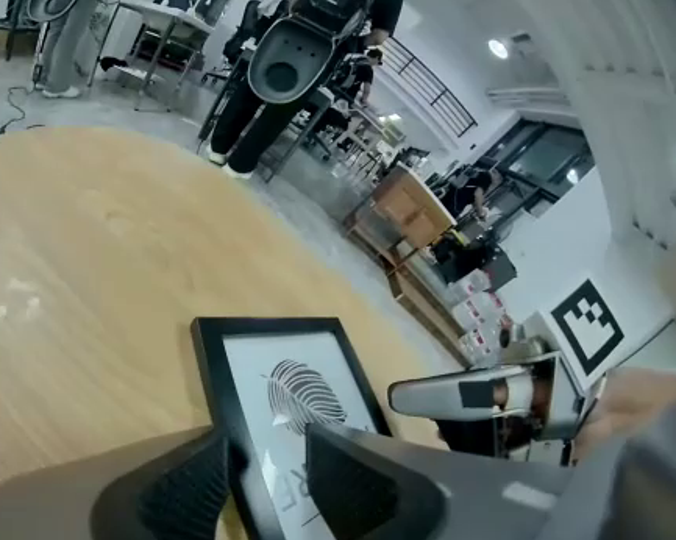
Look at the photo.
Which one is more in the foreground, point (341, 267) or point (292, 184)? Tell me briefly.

Should be point (341, 267).

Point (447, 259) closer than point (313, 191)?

No.

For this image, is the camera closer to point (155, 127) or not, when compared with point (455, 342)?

Yes.

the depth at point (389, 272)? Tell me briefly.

That's 2.34 m.

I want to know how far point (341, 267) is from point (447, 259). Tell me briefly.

~2.78 m

